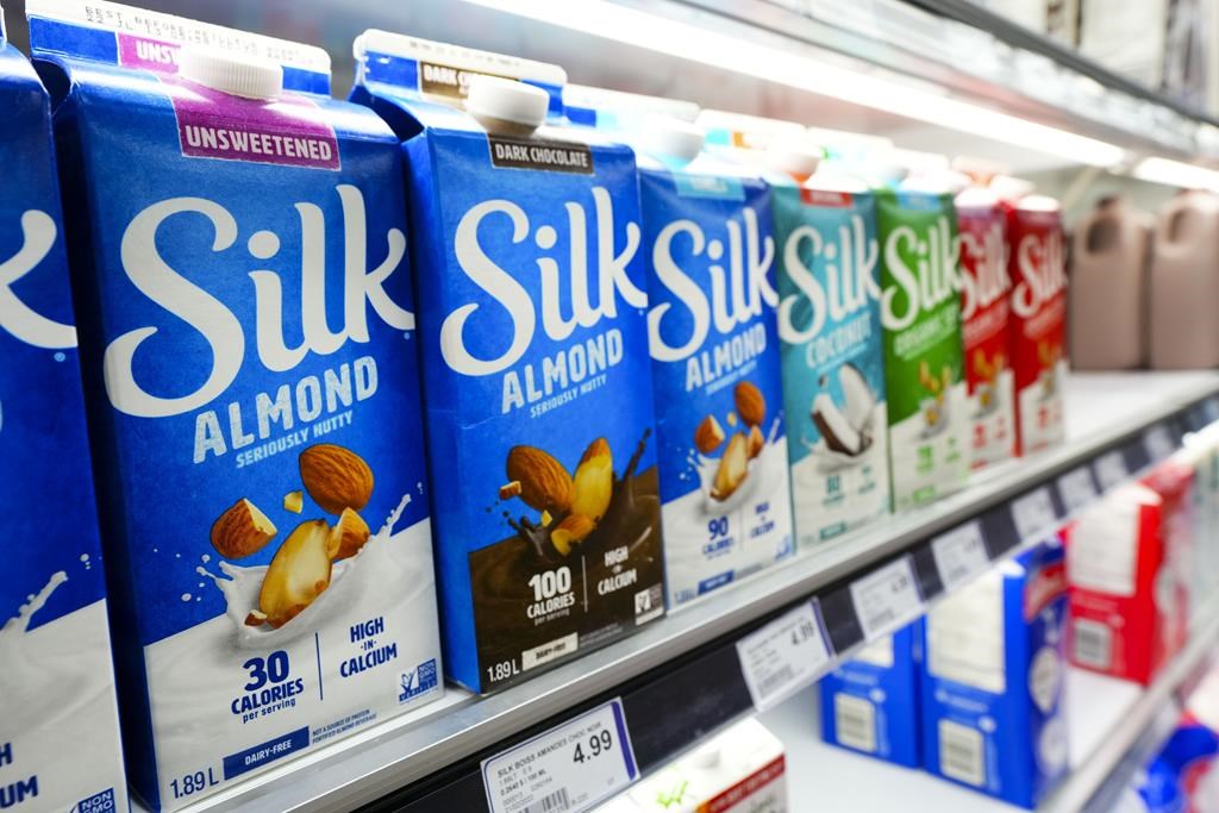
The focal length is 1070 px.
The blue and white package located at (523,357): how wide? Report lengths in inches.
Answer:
3.7 inches.
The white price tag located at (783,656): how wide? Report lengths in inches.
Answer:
2.1 inches.
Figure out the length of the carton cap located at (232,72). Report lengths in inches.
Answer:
1.6 inches.
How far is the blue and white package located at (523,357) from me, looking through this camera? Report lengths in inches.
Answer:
17.7 inches.
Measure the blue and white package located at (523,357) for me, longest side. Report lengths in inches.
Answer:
10.1 inches.
